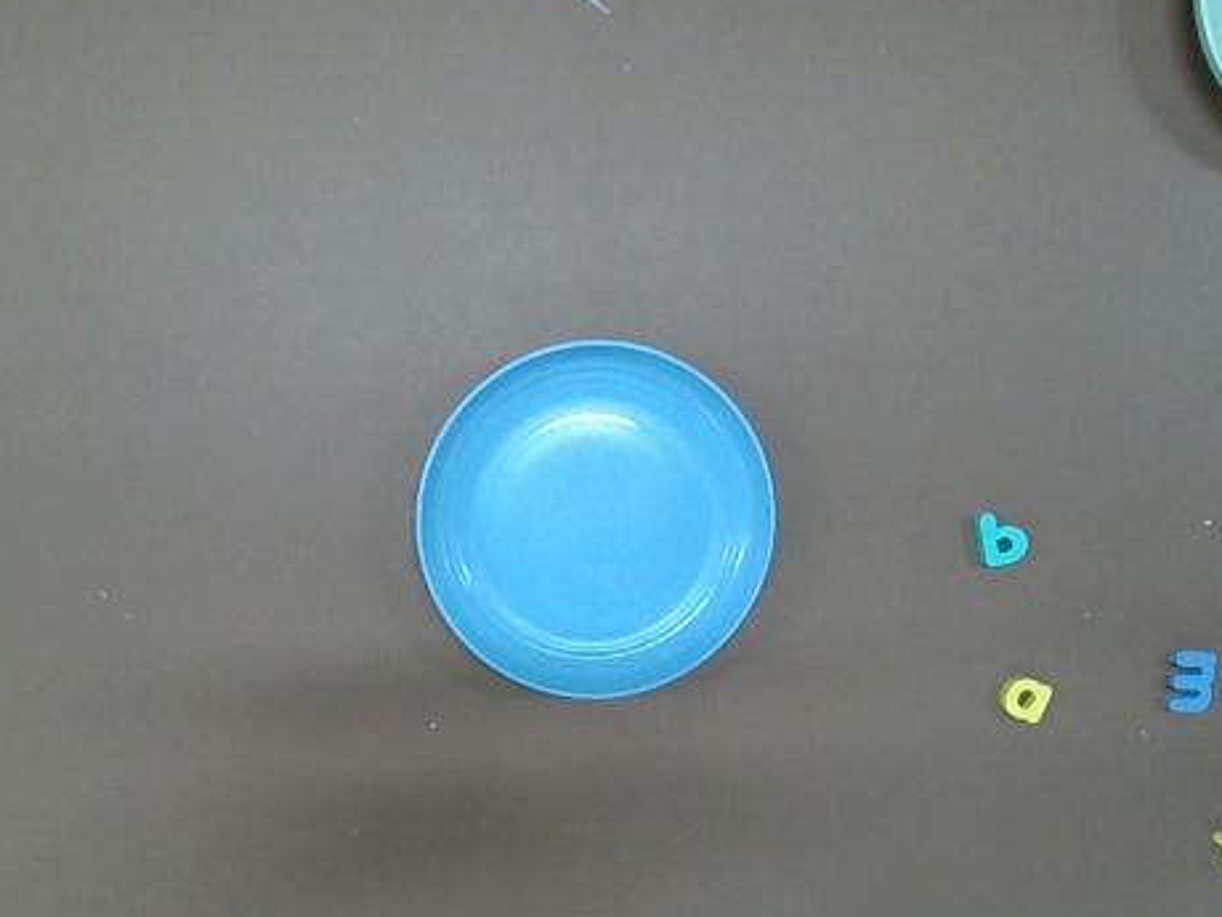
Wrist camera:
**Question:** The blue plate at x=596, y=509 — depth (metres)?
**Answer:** 0.581

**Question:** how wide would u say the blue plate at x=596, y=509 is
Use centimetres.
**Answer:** 19.6

